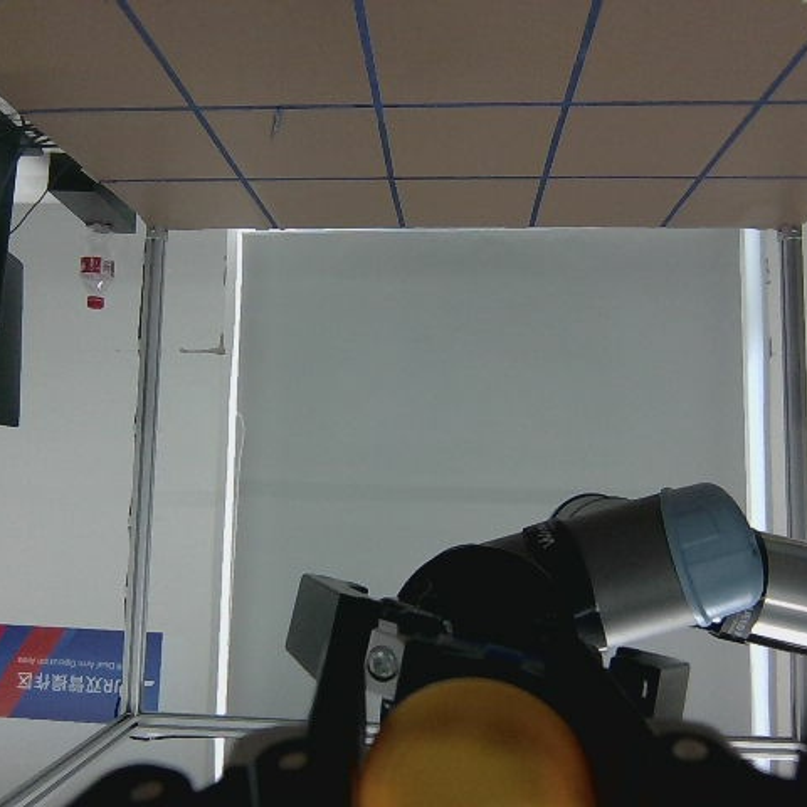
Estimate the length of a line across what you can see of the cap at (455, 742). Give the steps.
Physical size ≈ 3.3 cm
Edges: (379, 742), (579, 742)
Size in pixels = 579 - 379 = 200 px
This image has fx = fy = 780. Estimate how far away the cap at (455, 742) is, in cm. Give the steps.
Distance from the camera = focal length × physical size / size in pixels = 780 × 3.3 / 200 = 12.9 cm
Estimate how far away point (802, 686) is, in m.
1.356
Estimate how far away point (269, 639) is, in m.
2.420
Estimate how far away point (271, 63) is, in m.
0.901
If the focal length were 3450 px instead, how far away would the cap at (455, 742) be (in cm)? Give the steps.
Distance from the camera = focal length × physical size / size in pixels = 3450 × 3.3 / 200 = 56.9 cm
